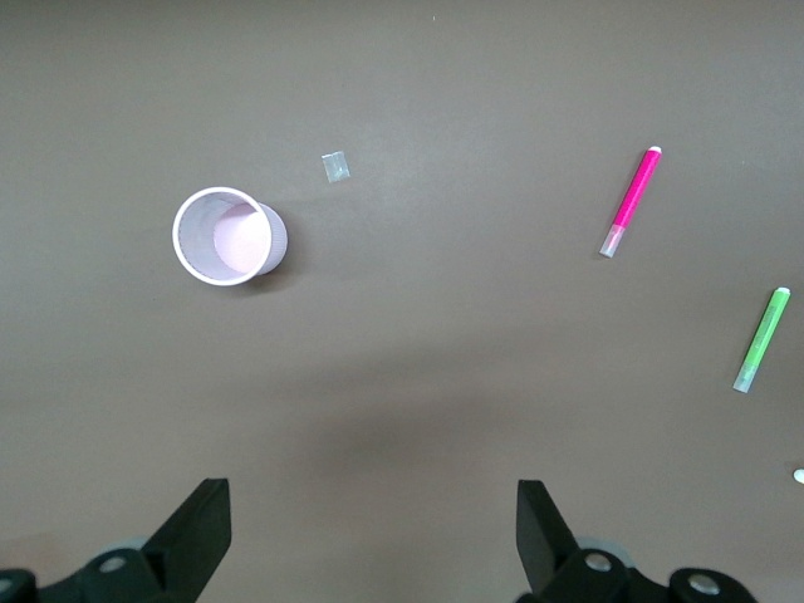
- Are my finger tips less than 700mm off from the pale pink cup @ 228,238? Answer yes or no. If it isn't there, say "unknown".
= yes
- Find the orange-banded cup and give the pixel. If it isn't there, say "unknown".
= unknown
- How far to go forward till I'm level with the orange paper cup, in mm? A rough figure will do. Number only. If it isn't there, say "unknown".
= unknown
